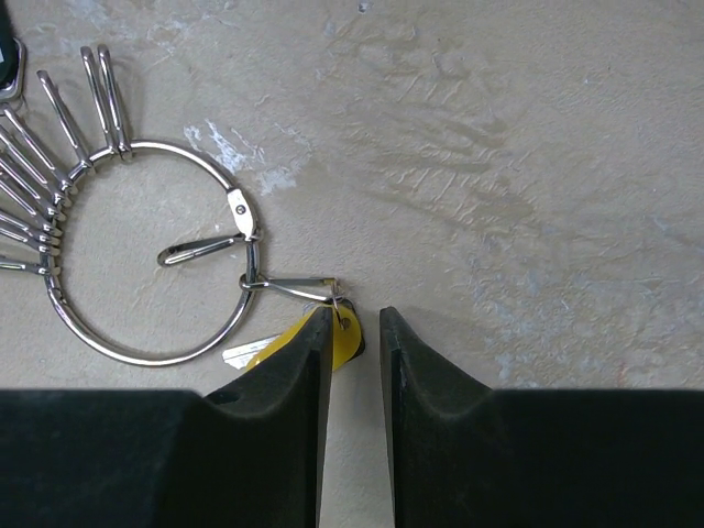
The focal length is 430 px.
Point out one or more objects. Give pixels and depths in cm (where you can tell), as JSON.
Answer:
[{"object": "yellow-headed key", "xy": [348, 337], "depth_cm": 15.4}, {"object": "thin silver ring", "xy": [165, 144]}]

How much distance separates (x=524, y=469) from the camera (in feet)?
0.101

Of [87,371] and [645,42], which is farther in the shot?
[87,371]

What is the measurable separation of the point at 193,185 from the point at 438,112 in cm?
9.3

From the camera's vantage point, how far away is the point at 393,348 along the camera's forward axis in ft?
0.341

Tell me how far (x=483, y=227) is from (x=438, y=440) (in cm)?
11.5

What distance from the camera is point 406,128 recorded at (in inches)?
6.02

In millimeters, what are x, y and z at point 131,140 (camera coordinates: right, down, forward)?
(-84, -48, 158)

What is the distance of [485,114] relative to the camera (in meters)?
0.151

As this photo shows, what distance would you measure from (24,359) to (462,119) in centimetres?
19.0

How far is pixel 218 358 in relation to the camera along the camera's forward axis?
0.163 m

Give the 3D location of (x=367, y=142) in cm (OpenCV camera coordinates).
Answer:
(0.3, -4.5, 15.4)

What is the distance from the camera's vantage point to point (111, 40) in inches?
6.21

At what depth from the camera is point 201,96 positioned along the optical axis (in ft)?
0.515

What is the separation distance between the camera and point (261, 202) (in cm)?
15.8

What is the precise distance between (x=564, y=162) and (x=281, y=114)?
10.2 cm
